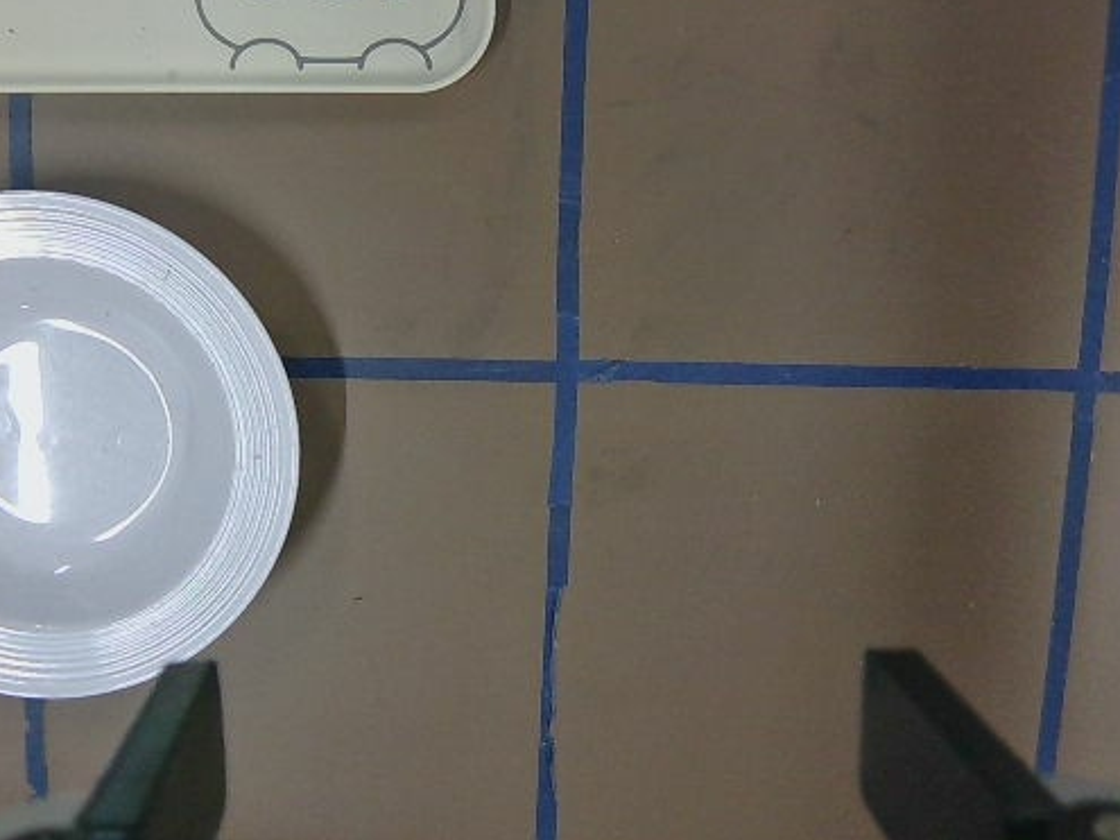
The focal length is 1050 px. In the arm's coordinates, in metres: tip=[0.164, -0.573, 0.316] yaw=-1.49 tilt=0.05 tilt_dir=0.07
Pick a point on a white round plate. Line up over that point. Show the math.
White round plate: at (37, 417)
Going straight down, the gripper lands at: (486, 383)
Offset right in the image ≈ -0.202 m
Offset up in the image ≈ -0.009 m
Image right, in the arm's axes = (cos(yaw), sin(yaw)) = (cos(-1.49), sin(-1.49)) = (0.081, -0.997)
Image up, in the arm's axes = (-sin(yaw), cos(yaw)) = (0.997, 0.081)
Move = offset right × image right + offset up × image up = -0.202 × (0.081, -0.997) + (-0.009) × (0.997, 0.081) = (-0.025, 0.201) m
Target = tip + move = (0.164, -0.573) + (-0.025, 0.201) = (0.139, -0.372) m
Distance to move = √((-0.025)² + 0.201²) = 0.203 m
Already lined up (within 0.02 m)? 0.203 ≥ 0.02, so no
